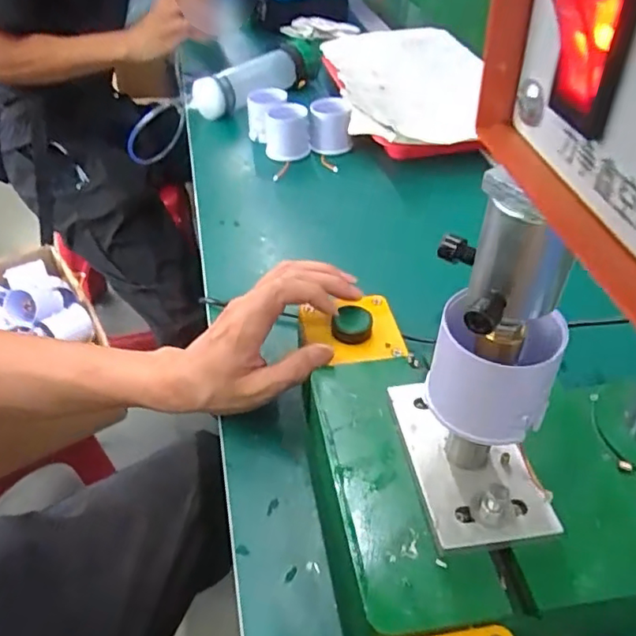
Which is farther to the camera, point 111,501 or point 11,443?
point 11,443

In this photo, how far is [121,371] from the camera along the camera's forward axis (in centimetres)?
41.1

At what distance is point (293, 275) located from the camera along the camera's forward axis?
38.6 cm

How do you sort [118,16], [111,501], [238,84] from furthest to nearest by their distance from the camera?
[118,16], [238,84], [111,501]

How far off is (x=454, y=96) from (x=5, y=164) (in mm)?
811

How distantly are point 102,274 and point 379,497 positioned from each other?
2.830 ft

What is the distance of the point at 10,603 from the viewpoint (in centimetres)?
47.2

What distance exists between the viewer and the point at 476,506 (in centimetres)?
30.0

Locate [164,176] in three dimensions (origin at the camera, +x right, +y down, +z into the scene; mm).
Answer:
(-301, -277, 1086)

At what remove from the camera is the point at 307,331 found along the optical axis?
0.413 meters

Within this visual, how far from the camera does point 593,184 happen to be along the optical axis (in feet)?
0.305

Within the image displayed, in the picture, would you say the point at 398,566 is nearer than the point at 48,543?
Yes

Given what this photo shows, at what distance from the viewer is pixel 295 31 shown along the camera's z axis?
3.386 feet

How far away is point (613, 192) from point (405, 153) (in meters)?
0.590

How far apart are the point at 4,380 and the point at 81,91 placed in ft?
2.660

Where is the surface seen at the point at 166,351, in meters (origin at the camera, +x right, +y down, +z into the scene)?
(-0.117, 0.026, 0.430)

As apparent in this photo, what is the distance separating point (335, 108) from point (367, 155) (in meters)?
0.067

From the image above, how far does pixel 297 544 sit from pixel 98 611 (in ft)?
0.877

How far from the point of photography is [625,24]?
0.077 metres

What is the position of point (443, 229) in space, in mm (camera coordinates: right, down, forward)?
(146, -105, 681)

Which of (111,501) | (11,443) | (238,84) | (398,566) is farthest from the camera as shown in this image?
(238,84)

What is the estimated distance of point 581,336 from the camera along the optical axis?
370mm

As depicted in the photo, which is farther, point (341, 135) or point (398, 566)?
point (341, 135)
